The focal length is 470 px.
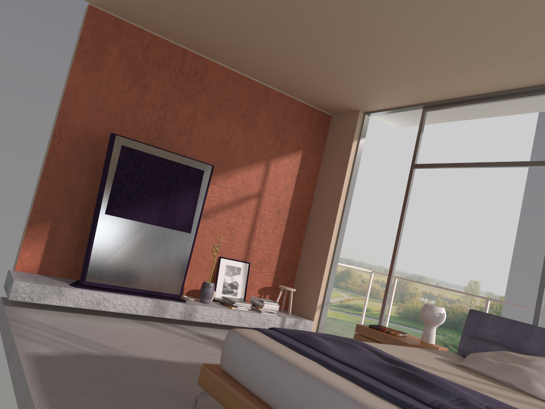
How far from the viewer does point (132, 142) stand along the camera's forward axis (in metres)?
4.94

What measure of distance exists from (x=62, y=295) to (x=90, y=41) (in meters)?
2.66

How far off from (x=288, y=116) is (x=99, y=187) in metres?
2.69

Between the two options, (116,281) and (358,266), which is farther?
(358,266)

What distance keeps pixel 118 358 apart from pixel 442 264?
828 inches

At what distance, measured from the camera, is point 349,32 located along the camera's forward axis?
4.34 m

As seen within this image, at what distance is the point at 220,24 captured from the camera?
15.7 ft

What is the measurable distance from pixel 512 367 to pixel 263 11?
3.49m

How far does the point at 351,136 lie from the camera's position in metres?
6.43

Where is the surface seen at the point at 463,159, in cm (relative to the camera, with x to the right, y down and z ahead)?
(925, -218, 2289)

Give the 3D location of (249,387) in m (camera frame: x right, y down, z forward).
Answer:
(-0.12, 0.97, 2.50)

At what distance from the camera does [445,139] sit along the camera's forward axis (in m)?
23.1

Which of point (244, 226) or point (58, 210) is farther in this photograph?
point (244, 226)

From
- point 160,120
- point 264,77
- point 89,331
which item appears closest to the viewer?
point 89,331

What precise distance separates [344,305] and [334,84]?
18.3m

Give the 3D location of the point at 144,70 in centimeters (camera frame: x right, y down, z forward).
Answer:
(-145, -152, 536)

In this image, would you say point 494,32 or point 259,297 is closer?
point 494,32

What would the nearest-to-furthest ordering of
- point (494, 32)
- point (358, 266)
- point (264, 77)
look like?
point (494, 32), point (264, 77), point (358, 266)

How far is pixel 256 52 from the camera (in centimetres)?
527

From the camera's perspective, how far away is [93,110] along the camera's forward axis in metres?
5.08

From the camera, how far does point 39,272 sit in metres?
4.87

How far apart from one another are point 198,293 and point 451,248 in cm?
1913

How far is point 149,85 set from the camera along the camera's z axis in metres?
5.40
